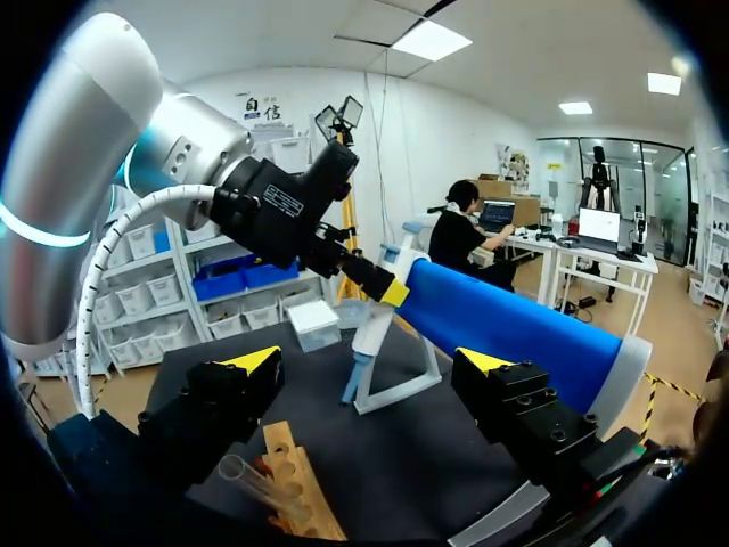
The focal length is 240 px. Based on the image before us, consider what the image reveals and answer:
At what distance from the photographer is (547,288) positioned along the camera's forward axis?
1.355 m

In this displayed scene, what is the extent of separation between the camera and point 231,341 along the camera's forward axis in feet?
1.927

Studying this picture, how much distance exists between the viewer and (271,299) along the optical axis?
1996mm

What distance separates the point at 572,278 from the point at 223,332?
12.618ft

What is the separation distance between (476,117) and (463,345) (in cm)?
410.9

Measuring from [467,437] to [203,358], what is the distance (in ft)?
2.099

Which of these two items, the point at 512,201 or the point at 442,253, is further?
the point at 512,201

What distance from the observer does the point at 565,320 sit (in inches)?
3.98

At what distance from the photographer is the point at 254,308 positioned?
6.307ft

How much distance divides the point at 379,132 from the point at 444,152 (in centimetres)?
101.7

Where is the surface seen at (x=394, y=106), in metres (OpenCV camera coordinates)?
(0.306, -1.918, 2.427)

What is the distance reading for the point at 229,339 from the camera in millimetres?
597

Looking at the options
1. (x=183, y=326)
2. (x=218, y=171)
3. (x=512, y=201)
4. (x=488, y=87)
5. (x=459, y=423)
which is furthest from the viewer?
(x=488, y=87)

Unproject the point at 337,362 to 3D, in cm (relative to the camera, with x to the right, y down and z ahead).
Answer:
(-6.9, 21.1, 49.1)

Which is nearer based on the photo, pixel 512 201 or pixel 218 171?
pixel 218 171

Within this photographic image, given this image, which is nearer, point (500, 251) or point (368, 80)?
point (368, 80)

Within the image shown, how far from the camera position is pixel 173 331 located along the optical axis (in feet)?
4.767

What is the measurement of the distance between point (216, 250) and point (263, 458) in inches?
85.74

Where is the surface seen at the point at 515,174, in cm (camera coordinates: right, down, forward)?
(274.7, -171.2, 368.3)

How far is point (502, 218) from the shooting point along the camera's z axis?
1780 millimetres

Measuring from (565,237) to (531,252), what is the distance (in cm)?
229.5

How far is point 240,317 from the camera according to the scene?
1725mm

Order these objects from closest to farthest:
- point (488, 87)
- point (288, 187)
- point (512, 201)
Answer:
1. point (288, 187)
2. point (512, 201)
3. point (488, 87)
